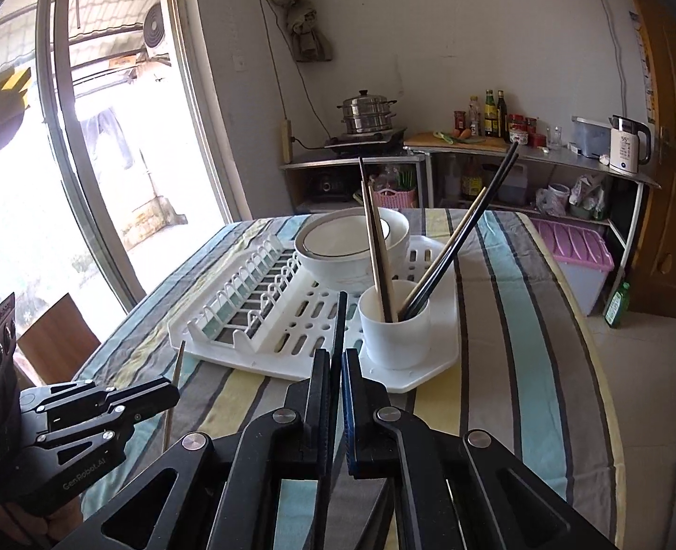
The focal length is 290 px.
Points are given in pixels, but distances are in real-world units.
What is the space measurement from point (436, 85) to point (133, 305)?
1.789 metres

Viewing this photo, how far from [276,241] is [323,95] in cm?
144.6

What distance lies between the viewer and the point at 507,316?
309 millimetres

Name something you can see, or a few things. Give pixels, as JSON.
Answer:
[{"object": "black chopstick", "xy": [341, 317]}]

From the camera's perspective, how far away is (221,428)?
0.248 metres

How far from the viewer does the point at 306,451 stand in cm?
6.6

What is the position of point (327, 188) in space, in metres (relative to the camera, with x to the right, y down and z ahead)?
(-0.056, -0.463, 1.513)

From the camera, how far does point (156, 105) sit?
6.972ft

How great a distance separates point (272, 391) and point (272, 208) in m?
1.279

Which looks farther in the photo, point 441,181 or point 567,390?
point 441,181

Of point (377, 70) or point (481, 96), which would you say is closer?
point (481, 96)

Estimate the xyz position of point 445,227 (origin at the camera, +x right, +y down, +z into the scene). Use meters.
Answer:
(0.200, -0.090, 0.512)

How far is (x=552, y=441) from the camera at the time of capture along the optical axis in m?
0.170

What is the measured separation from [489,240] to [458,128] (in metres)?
1.153

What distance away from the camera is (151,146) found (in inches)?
95.10

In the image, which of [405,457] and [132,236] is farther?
[132,236]

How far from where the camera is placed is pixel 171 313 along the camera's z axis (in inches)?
17.35

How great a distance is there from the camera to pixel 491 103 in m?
1.120
